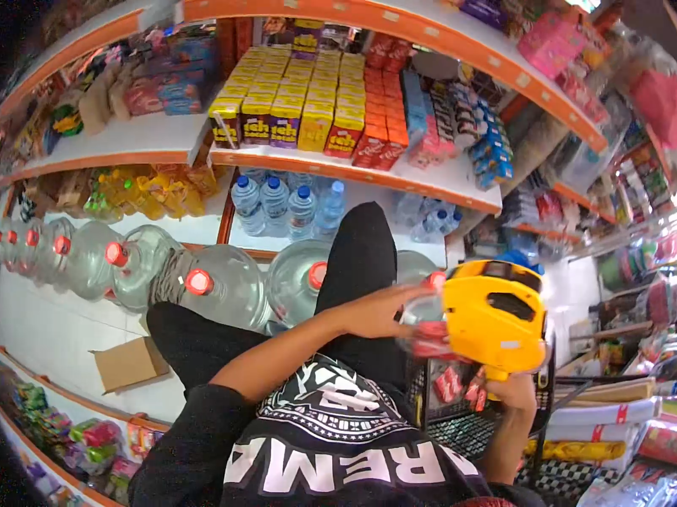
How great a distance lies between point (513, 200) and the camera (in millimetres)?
864

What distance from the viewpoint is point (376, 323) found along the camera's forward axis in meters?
0.34

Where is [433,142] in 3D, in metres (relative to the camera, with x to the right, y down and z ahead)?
(0.240, -0.290, 0.597)

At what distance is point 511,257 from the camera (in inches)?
42.10

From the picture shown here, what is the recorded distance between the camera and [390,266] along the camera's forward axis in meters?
0.53

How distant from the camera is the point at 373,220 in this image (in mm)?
533

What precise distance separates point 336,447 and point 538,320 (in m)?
0.24

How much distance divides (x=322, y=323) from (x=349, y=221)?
25.4 cm

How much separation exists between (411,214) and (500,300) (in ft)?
2.58

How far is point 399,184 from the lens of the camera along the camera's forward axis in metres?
0.65

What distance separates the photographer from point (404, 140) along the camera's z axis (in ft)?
1.73

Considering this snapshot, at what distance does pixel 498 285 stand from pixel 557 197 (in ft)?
3.88

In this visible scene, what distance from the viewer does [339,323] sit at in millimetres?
342

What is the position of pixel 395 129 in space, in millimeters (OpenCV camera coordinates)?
(126, -286, 535)

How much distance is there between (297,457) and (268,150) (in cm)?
64.2

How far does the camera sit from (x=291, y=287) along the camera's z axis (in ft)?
2.36

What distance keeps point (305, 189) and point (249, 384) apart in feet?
1.61

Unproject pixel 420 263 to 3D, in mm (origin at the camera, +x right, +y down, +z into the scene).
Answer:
(275, 35, 844)
